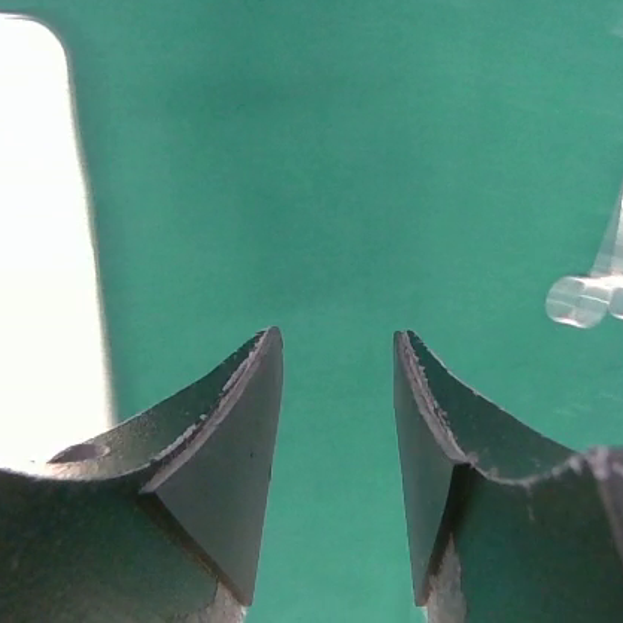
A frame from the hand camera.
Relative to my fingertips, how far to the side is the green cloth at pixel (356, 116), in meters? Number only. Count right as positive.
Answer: +0.002
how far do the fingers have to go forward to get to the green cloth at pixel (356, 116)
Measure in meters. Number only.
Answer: 0.126
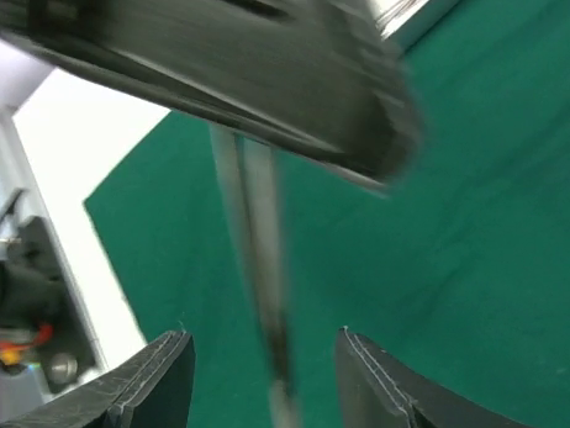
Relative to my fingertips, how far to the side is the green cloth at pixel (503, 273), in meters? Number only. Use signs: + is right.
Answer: +0.160
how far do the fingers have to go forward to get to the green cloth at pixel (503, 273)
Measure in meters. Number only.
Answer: 0.123
